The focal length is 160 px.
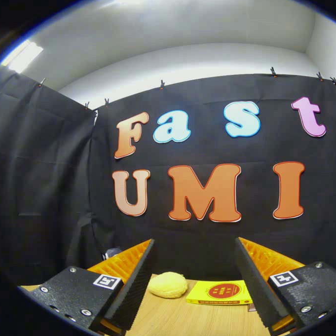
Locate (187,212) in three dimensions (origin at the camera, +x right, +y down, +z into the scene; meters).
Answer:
(0.092, 0.250, 0.763)

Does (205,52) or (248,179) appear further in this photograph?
(205,52)

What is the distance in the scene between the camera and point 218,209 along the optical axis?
69.3 centimetres

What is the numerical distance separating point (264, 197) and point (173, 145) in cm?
56.1

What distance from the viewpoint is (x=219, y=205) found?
2.279 ft

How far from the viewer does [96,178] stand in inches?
45.47

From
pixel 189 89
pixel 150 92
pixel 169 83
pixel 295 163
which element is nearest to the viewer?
pixel 295 163

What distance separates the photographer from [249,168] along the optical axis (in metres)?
0.68

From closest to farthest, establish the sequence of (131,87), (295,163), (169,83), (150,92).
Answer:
(295,163)
(150,92)
(169,83)
(131,87)

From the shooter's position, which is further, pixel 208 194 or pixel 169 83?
pixel 169 83

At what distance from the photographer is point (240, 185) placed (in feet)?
2.23

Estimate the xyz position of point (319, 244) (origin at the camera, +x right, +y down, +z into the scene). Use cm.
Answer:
(70.5, 42.7, 43.1)

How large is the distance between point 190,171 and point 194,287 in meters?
0.62

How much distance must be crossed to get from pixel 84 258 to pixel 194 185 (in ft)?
3.34

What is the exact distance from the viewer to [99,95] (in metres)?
1.88

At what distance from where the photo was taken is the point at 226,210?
67.4 centimetres

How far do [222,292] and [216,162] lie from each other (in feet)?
2.19

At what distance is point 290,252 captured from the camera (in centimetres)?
49.6

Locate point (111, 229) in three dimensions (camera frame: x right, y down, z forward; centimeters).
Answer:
(-42.2, 49.3, 103.1)

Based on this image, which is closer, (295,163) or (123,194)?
(295,163)

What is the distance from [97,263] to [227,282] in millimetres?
958

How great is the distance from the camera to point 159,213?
2.770 feet

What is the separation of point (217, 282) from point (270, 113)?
974 millimetres
